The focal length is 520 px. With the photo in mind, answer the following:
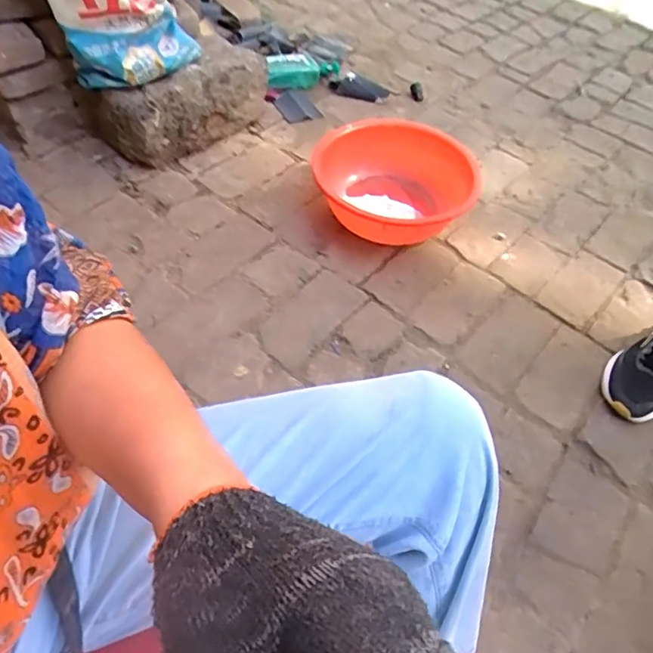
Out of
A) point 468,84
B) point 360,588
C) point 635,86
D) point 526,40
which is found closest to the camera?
point 360,588

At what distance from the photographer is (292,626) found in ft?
0.48

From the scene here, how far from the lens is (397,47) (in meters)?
2.01

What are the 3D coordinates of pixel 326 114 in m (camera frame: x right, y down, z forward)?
(-0.001, -0.602, 1.486)

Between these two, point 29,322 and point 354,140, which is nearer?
point 29,322

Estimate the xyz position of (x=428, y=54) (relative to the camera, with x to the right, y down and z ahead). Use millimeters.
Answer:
(385, -1021, 1965)

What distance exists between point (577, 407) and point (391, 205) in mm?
638

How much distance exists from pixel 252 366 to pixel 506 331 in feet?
1.68

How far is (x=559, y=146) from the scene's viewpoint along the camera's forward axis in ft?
4.92

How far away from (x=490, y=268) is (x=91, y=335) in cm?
99.1

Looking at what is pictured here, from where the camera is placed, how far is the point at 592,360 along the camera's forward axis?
1.01 m

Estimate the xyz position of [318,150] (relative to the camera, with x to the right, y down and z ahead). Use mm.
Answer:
(-21, -476, 1411)

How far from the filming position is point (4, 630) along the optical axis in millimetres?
313

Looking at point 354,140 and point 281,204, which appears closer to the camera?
point 281,204

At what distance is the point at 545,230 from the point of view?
1246 mm

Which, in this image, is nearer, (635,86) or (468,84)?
(635,86)

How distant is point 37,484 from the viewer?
296 millimetres

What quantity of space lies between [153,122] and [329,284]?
0.53 metres

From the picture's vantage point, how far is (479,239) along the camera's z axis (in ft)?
4.03

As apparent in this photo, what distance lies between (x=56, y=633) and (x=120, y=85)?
3.494ft

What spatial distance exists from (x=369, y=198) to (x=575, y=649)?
99.5cm

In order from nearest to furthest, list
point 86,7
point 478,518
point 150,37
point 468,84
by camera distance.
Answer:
point 478,518
point 86,7
point 150,37
point 468,84

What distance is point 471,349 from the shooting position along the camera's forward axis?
1.03 m
